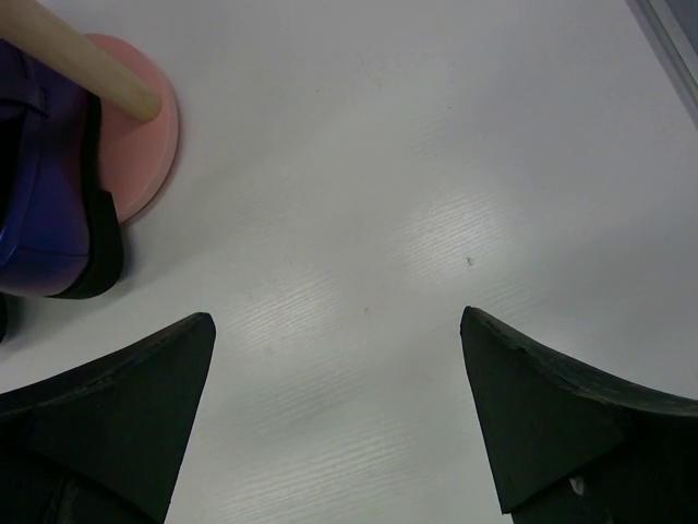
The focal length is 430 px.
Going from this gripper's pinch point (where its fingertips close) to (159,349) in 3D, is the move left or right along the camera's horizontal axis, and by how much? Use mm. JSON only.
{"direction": "left", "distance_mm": 43}

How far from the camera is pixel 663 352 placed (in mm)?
316

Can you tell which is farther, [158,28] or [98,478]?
[158,28]

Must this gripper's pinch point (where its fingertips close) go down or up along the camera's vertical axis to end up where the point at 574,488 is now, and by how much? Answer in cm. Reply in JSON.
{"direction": "down", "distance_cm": 2.0}

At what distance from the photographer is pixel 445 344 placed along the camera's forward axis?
13.49 inches

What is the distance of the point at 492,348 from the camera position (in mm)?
117

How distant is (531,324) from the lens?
33.3cm

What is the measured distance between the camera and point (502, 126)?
350 millimetres

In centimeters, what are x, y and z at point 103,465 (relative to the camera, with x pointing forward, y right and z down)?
(8.3, -4.9, 3.9)

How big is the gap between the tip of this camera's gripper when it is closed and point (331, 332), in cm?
21.3

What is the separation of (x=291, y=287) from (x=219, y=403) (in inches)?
4.64

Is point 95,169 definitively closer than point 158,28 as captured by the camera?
Yes

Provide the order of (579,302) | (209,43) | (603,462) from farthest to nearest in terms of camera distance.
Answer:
1. (209,43)
2. (579,302)
3. (603,462)

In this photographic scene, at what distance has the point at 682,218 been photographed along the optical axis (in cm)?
32.2

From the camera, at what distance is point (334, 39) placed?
38.1 cm

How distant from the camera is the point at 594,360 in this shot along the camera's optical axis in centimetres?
32.3

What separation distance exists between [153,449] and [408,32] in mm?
375

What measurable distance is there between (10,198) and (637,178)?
451 mm

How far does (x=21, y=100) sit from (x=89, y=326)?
197 mm

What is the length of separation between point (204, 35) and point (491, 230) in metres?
0.32

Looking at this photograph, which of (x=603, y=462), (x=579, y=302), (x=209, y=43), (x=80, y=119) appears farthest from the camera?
(x=209, y=43)

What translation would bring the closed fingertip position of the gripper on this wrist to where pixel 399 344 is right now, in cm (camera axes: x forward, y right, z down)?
(20.0, 4.4, 4.5)

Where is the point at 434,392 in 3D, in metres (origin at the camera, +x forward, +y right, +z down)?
(0.341, 0.066, 0.101)

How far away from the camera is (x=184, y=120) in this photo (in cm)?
39.8

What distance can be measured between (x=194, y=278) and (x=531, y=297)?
0.934 feet

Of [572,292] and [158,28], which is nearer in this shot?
[572,292]

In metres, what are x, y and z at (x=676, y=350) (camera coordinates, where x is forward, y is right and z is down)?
(0.314, 0.240, 0.063)
